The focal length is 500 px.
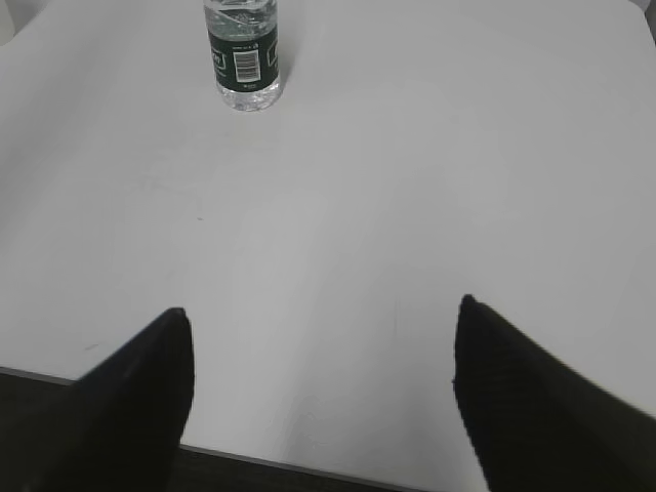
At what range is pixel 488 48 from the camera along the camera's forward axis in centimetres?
55.2

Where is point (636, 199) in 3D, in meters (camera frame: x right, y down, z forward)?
(0.256, -0.024, 0.425)

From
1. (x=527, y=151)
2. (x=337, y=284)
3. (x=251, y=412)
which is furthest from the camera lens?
(x=527, y=151)

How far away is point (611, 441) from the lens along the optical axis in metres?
0.067

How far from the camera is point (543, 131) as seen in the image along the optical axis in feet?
1.556

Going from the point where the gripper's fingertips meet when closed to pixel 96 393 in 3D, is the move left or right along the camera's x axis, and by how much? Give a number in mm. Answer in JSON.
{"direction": "left", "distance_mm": 36}

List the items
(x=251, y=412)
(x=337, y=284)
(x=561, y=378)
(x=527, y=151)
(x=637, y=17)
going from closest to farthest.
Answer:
(x=561, y=378)
(x=251, y=412)
(x=337, y=284)
(x=527, y=151)
(x=637, y=17)

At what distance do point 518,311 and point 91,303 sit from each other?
0.970ft

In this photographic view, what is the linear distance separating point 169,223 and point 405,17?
0.374 metres

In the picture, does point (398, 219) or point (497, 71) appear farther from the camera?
point (497, 71)

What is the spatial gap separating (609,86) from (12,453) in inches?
23.12

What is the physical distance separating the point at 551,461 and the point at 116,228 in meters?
0.370

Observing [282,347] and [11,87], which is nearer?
[282,347]

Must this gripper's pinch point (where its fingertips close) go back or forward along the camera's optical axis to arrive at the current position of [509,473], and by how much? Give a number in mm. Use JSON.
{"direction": "back", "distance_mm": 29}

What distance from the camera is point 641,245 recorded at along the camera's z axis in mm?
395

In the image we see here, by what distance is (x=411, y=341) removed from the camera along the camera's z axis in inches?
13.31

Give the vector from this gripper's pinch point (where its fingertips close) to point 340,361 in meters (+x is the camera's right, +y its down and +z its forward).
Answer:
(0.008, 0.061, 0.207)

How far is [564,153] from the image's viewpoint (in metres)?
0.457

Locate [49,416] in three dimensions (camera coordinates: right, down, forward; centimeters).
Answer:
(-4.2, 2.8, 7.5)

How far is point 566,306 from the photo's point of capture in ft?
1.179

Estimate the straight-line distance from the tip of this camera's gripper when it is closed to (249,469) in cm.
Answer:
20.4

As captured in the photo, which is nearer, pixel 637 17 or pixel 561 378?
pixel 561 378

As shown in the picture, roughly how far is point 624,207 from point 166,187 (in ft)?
1.240

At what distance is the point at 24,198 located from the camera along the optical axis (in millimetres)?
400

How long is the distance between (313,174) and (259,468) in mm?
232

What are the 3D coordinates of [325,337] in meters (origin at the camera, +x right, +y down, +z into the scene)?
(-0.003, 0.074, 0.338)

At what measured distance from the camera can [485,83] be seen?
0.516 metres
